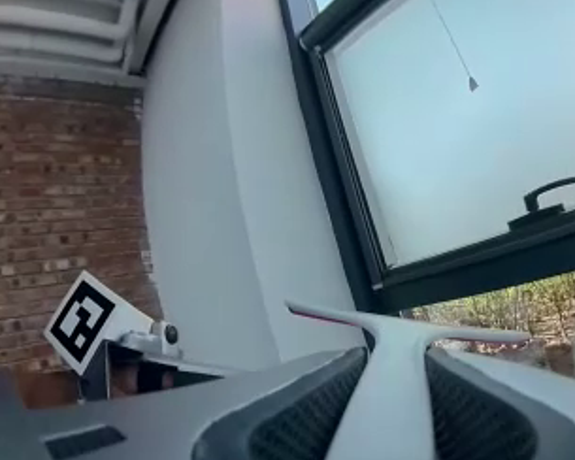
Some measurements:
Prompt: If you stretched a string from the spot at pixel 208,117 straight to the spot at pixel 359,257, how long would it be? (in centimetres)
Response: 56.4

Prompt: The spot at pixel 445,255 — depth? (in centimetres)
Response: 55.8

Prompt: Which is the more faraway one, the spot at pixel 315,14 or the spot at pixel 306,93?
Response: spot at pixel 315,14

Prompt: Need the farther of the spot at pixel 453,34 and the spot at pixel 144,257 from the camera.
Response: spot at pixel 144,257

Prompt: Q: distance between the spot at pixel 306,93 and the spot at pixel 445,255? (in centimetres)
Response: 62.6

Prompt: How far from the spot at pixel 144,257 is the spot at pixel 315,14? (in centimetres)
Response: 144.6

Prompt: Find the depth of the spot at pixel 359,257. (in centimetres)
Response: 73.3

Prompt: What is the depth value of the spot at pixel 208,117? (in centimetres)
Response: 79.6

